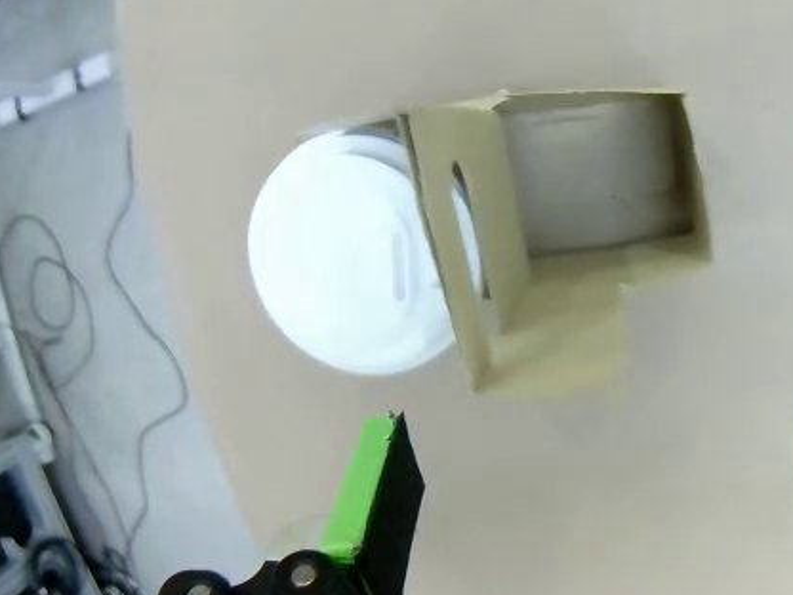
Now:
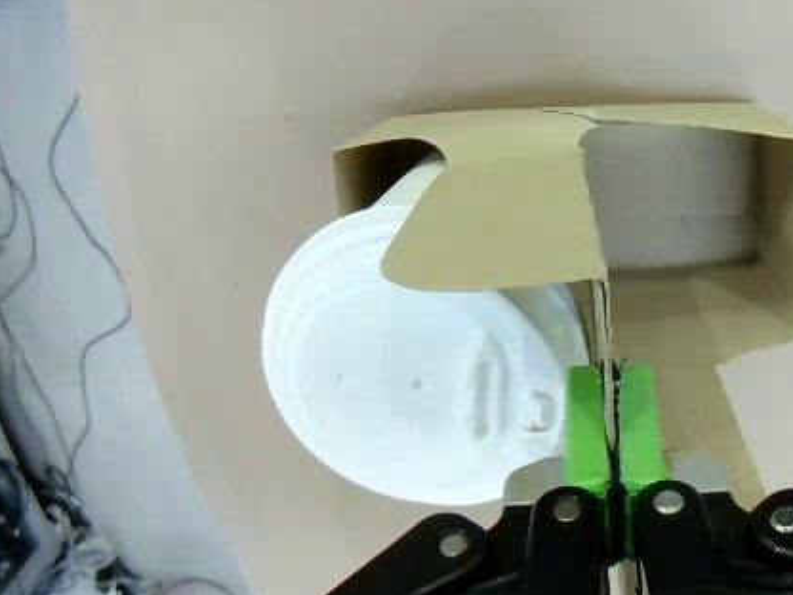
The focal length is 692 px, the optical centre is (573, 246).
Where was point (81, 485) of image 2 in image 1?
[138, 566]
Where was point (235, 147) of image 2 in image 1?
[256, 169]
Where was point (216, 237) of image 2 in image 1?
[242, 244]
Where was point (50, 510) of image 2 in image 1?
[108, 590]
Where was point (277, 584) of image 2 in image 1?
hidden
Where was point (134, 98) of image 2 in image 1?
[176, 135]
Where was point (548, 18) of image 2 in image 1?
[492, 43]
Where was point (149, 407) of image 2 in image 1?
[205, 489]
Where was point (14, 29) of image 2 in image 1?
[68, 132]
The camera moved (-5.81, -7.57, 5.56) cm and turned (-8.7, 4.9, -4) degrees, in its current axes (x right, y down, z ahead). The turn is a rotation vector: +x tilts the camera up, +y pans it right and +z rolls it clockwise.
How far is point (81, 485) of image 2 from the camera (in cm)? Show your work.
Same point in image 1: (138, 566)
Lens distortion: too large to triangulate
Depth ≈ 148.2 cm
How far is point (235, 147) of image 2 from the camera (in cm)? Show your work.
Same point in image 1: (256, 169)
Lens distortion: too large to triangulate
Depth ≈ 32.9 cm
